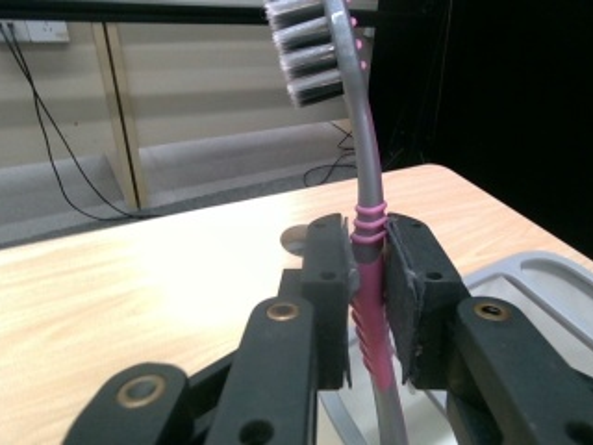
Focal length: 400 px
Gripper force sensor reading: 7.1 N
**Question:** How far away from the viewer does the spot at (x=440, y=101) sit? Report lengths in centimetres.
**Answer:** 139.0 cm.

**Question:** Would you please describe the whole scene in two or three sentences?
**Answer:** A gripper with dark jaws holds a pink and grey toothbrush over a light wood-grain table. Part of a pale grey tray is visible on the right side of the table. Behind it are a light-coloured wall or panel, some loose black cables and a dark area on the right.

**Question:** Give me the depth of the spot at (x=34, y=130). Report lengths in centimetres.
**Answer:** 119.7 cm.

**Question:** Could you estimate how far the spot at (x=149, y=101) is from the camera? Report lengths in centimetres.
**Answer:** 135.0 cm.

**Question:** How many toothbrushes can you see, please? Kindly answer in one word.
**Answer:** One

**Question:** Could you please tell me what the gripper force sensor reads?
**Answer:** The gripper force sensor reads 7.1 N.

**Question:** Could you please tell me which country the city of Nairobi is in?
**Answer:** Nairobi is in Kenya.

**Question:** what depth is the toothbrush @ (x=364, y=223) at
Report lengths in centimetres.
**Answer:** 9.6 cm.

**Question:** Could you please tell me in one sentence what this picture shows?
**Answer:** A dark robotic gripper is holding a pink and grey toothbrush upright above a light wooden table.

